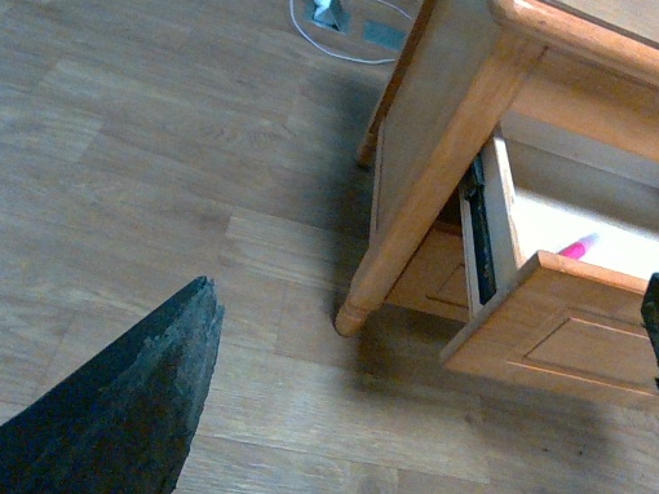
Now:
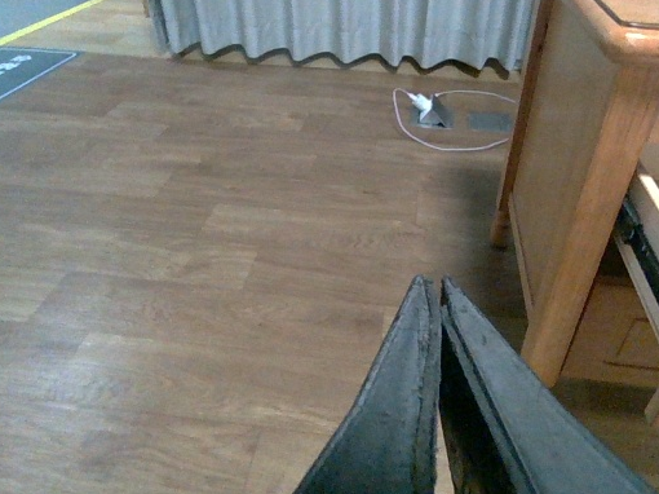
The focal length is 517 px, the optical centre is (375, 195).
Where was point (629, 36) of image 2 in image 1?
[516, 2]
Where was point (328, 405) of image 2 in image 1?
[155, 297]
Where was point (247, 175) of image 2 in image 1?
[106, 32]
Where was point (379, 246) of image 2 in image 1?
[241, 142]
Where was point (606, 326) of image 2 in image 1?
[434, 266]
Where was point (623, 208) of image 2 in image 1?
[472, 166]
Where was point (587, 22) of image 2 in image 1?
out of view
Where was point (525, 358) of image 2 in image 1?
[356, 281]
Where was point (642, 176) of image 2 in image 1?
[496, 140]
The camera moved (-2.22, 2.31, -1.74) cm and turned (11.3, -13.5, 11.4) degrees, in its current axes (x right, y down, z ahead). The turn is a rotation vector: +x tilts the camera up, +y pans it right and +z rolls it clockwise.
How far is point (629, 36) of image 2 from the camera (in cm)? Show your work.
Same point in image 1: (516, 2)
Lens distortion: small
With the camera's turn undone = (516, 2) rotated by (-11.3, 13.5, -11.4) degrees = (611, 63)
Parallax in y = 63 - 36 = 27 px
Pixels from centre = 63 - 195 = -132 px
Depth = (focal length * move down - pixels from centre * move ahead) / parallax = (517 * 2.31 - (-132) * (-1.74)) / 27 = (1194.27 - 229.68) / 27 = 964.59 / 27 = 35.7 cm
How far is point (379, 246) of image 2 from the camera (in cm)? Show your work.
Same point in image 1: (241, 142)
Lens distortion: small
With the camera's turn undone = (241, 142) rotated by (-11.3, 13.5, -11.4) degrees = (368, 259)
Parallax in y = 259 - 246 = 13 px
Pixels from centre = 259 - 195 = 64 px
Depth = (focal length * move down - pixels from centre * move ahead) / parallax = (517 * 2.31 - 64 * (-1.74)) / 13 = (1194.27 - (-111.36)) / 13 = 1305.63 / 13 = 100.4 cm
